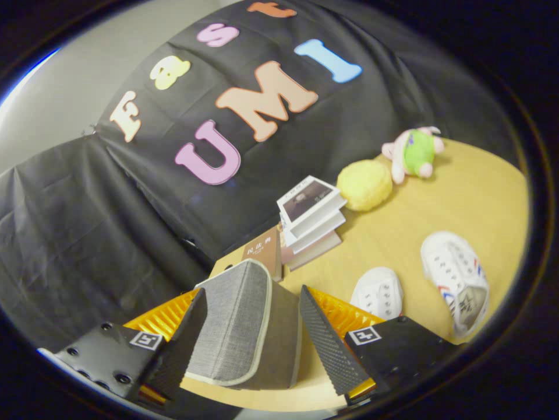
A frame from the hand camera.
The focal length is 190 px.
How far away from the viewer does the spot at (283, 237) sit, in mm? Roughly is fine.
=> 626
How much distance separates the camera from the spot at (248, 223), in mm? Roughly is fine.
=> 1015
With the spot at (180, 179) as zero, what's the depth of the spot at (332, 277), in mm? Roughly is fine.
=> -565
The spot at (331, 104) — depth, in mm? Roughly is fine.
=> 679
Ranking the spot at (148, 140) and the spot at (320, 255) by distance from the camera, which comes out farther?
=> spot at (148, 140)
